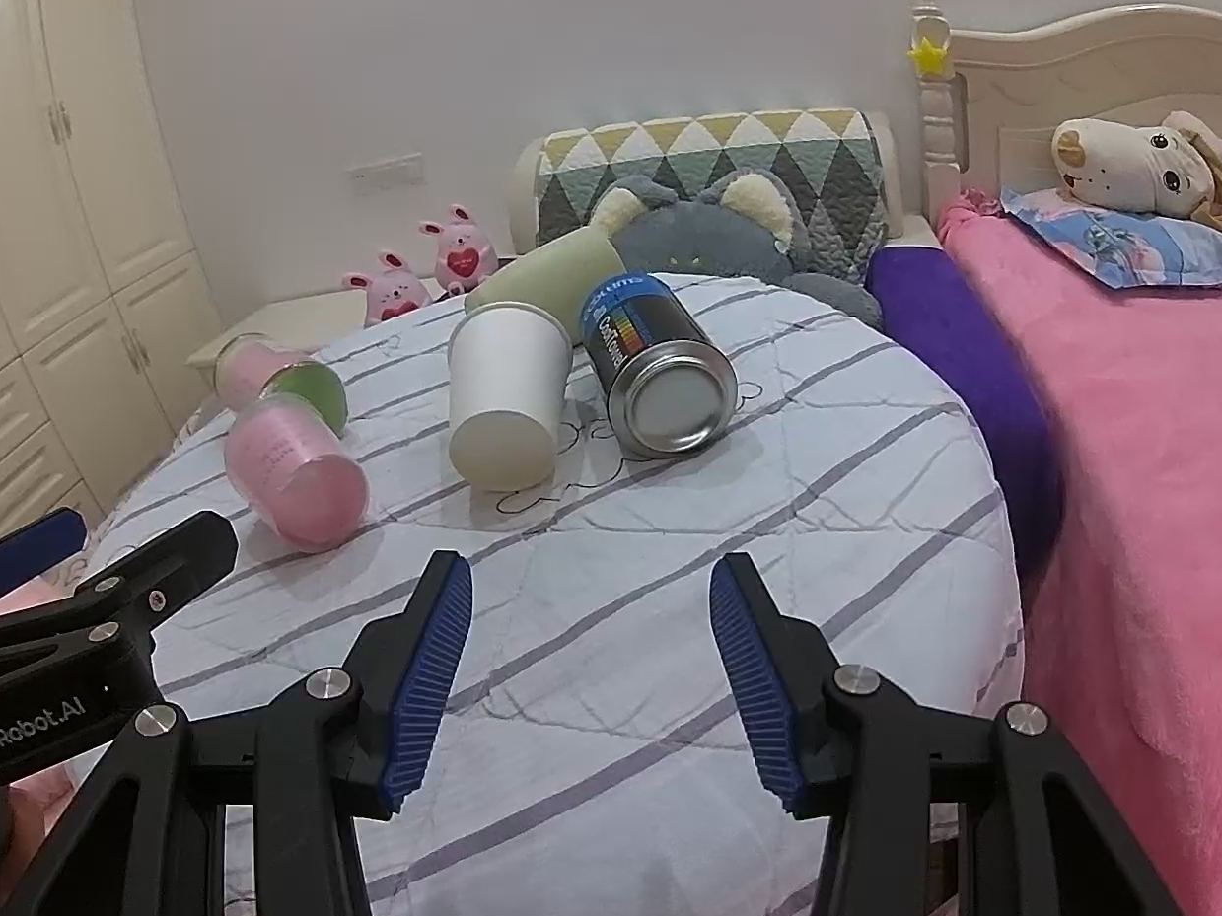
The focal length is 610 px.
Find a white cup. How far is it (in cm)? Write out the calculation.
Position in the image: (508, 356)
Edge pixels: (450, 396), (563, 396)
Size in the image = 563 - 450 = 113 px
True size ~ 5.7 cm
Depth = focal length * true size / size in the image = 610 * 5.7 / 113 = 30.8 cm
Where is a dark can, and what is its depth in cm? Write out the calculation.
Position in the image: (667, 383)
Edge pixels: (601, 381), (711, 344)
Size in the image = sqrt((711 - 601)**2 + (381 - 344)**2) = 116 px
True size ~ 5.5 cm
Depth = focal length * true size / size in the image = 610 * 5.5 / 116 = 28.9 cm
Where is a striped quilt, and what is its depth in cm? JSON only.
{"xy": [590, 854], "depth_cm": 13.9}
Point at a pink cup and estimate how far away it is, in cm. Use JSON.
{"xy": [289, 467], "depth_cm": 26.3}
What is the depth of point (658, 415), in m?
0.286
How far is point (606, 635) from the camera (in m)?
0.211
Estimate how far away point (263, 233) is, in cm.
166.3
